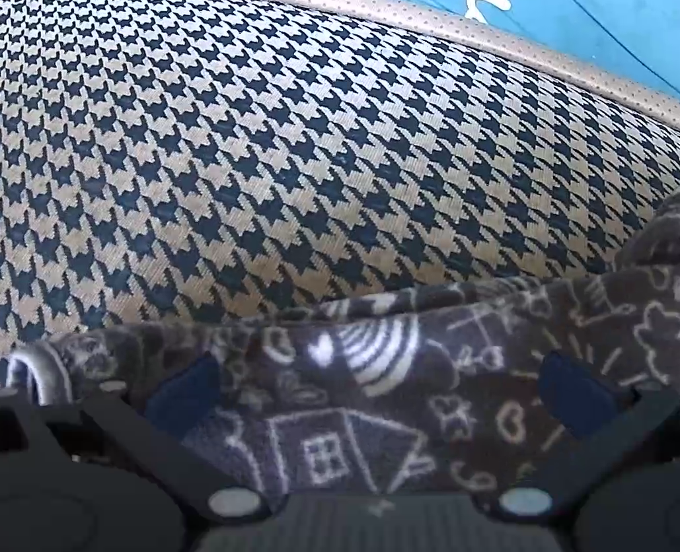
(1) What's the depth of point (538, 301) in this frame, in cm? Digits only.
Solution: 18.4
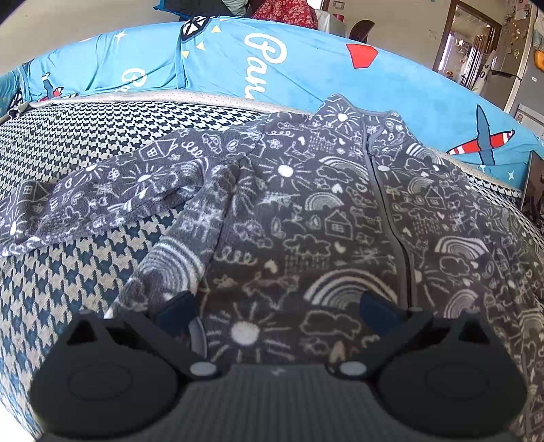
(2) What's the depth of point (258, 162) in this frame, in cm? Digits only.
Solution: 25.6
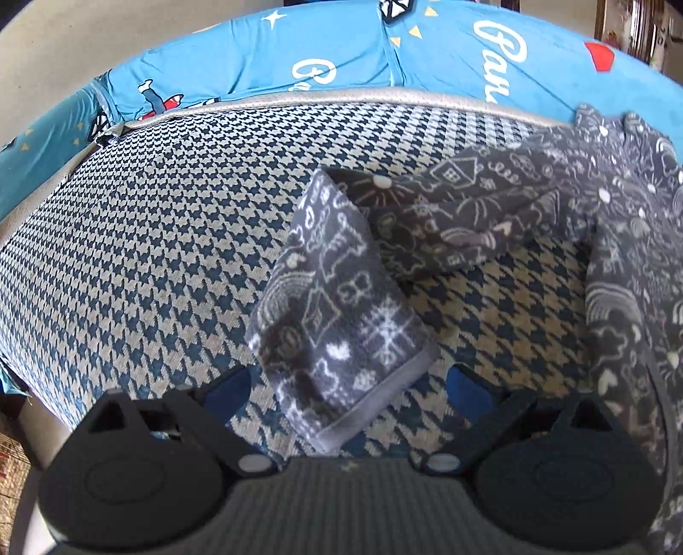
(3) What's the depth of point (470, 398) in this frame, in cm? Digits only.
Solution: 11.3
